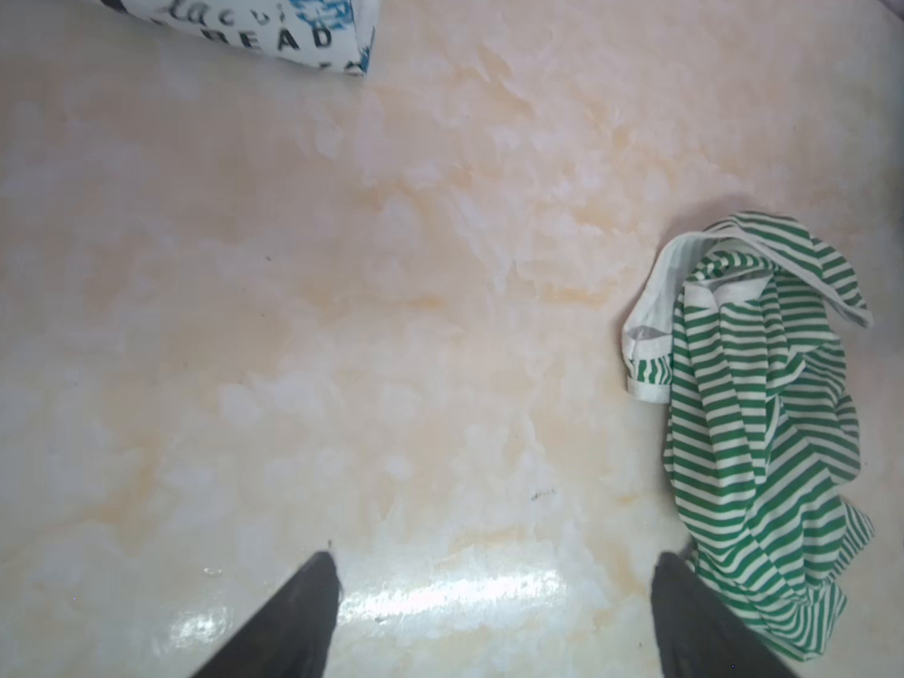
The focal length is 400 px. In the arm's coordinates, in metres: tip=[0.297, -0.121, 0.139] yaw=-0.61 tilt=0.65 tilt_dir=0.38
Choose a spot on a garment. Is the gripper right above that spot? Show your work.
Garment: pixel (732, 350)
Where the gripper would land: (392, 464)
Gap right in the picture ≈ 0.211 m
Gap up in the picture ≈ 0.059 m
Picture right, in the arm's axes = (cos(yaw), sin(yaw)) = (cos(-0.61), sin(-0.61)) = (0.820, -0.573)
Picture up, in the arm's axes = (-sin(yaw), cos(yaw)) = (0.573, 0.820)
Move = gap right · picture right + gap up · picture up = 0.211 · (0.820, -0.573) + 0.059 · (0.573, 0.820) = (0.207, -0.073) m
New position = tip + move = (0.297, -0.121) + (0.207, -0.073) = (0.504, -0.194) m
Length of the move = √(0.207² + (-0.073)²) = 0.219 m
Lined up (within 0.02 m)? 0.219 ≥ 0.02, so no
